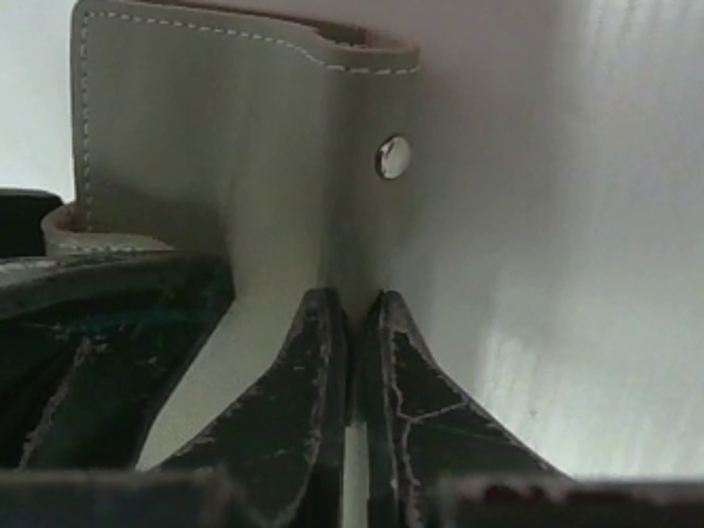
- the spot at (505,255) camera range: 148 millimeters
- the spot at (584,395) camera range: 150 millimeters
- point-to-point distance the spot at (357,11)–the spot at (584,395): 72 millimeters
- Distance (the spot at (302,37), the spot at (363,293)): 41 millimeters
